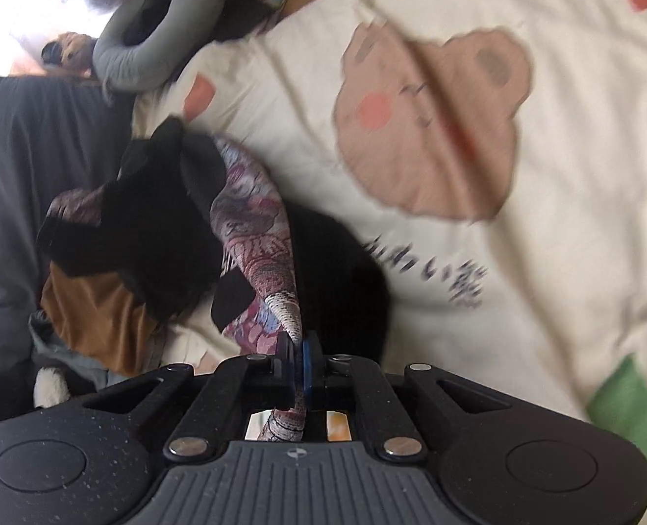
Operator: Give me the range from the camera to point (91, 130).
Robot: 22.3 in.
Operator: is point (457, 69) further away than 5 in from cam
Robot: Yes.
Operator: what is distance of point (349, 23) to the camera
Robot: 12.8 in.
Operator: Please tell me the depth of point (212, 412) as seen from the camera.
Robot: 2.6 in.
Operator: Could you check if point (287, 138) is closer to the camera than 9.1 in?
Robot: No.
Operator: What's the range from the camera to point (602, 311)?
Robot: 5.7 in.
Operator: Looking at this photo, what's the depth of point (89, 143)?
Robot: 22.5 in.
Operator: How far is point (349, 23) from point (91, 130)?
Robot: 21.0 in.
